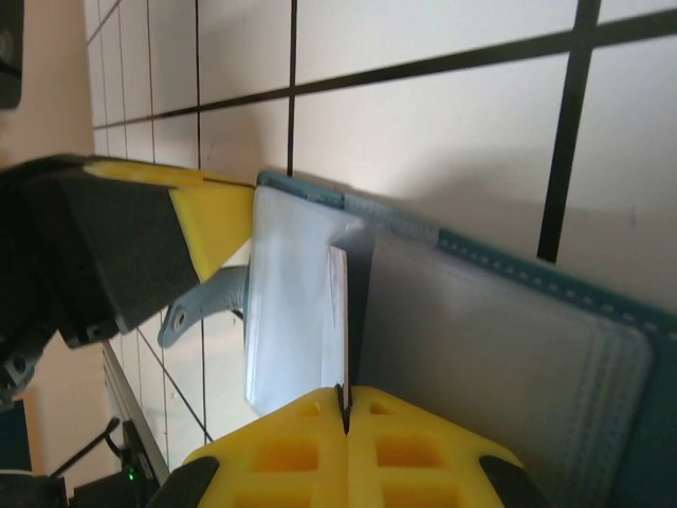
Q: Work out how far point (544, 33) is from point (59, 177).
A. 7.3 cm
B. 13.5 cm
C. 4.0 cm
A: B
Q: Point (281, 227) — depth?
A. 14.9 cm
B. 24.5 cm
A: A
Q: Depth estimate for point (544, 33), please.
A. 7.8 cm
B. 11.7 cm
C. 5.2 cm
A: A
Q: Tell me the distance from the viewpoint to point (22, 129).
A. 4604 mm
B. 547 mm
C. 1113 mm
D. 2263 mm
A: B
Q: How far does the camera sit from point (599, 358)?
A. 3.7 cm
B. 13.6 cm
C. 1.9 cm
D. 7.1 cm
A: D
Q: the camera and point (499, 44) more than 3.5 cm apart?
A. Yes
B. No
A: A
